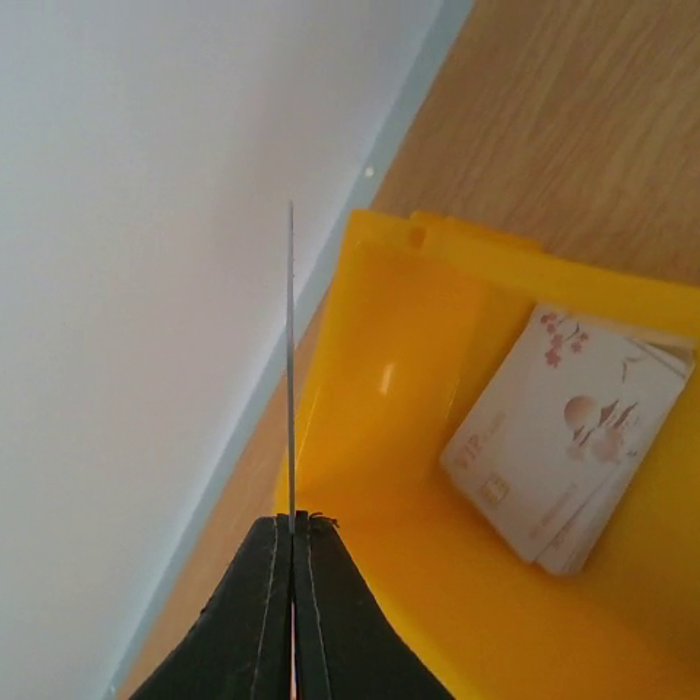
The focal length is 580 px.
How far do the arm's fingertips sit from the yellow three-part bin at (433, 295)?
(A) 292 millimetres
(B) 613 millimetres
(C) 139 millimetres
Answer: (C)
